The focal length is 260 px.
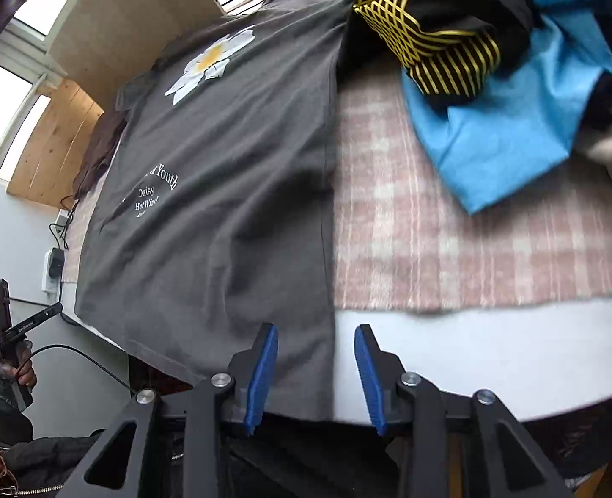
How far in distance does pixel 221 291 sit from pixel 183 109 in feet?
0.909

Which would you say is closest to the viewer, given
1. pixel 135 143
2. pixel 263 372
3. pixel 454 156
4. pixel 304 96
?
pixel 263 372

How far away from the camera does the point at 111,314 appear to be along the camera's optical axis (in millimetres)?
258

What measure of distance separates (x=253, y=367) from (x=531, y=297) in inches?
5.87

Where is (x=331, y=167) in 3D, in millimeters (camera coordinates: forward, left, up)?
(178, -18, 58)

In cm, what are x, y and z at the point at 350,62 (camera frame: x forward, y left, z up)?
(19.7, -4.1, 17.7)

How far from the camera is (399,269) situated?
0.142 metres

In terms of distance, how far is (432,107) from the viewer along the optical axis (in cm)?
14.3

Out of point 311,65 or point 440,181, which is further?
point 311,65

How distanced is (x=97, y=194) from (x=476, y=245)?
613mm

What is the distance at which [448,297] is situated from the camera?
12.7 cm

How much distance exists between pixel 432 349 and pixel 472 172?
102 millimetres

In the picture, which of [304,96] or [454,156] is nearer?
[454,156]

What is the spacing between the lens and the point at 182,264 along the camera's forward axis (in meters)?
0.213

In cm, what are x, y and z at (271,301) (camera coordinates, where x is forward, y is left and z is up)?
(17.0, 2.3, -3.5)

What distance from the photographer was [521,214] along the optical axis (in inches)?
4.61

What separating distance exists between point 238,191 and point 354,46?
0.176 m

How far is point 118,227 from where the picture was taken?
29.5 centimetres

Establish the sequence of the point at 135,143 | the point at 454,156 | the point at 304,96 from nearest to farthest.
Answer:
the point at 454,156, the point at 304,96, the point at 135,143

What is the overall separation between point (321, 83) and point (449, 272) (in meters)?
0.191

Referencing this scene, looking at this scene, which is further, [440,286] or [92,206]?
[92,206]

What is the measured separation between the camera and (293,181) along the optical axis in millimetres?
181

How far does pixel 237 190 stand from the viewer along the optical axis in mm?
205
